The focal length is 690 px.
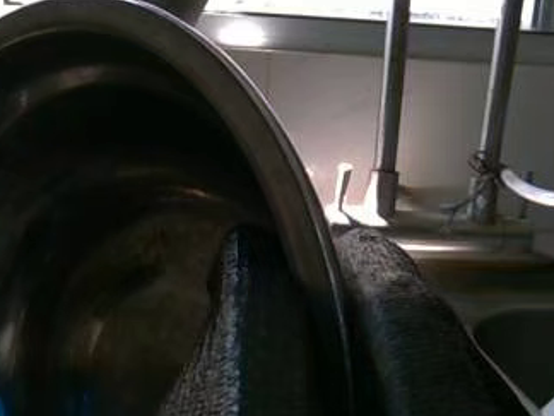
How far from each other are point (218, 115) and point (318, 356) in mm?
36

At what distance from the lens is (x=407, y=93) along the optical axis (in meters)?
0.635

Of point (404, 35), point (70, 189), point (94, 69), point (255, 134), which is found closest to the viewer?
point (255, 134)

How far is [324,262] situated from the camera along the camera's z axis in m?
0.077

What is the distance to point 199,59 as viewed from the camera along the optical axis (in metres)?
0.094

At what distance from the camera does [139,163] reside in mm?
152

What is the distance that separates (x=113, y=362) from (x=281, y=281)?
10.0 cm

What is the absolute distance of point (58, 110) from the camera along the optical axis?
5.86 inches

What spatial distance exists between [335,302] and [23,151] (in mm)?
108

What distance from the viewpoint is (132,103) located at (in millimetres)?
140

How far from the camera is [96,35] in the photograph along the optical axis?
0.122 metres

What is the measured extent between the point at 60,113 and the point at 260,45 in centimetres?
52.6

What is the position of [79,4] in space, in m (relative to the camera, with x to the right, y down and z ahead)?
(-0.033, -0.034, 0.115)

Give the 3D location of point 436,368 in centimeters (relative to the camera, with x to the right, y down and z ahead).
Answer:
(1.5, 1.5, 6.4)

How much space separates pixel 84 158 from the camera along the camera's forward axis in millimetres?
156

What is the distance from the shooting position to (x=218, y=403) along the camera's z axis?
6.2cm

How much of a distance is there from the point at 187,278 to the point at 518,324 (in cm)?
48.1

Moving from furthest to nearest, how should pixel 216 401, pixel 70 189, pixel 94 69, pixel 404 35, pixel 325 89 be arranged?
pixel 325 89
pixel 404 35
pixel 70 189
pixel 94 69
pixel 216 401

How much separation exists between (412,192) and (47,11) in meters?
0.548

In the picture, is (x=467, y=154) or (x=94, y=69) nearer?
(x=94, y=69)

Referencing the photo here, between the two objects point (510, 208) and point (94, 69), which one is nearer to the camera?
point (94, 69)

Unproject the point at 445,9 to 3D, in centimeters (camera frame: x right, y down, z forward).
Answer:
(17.5, -20.6, 72.0)
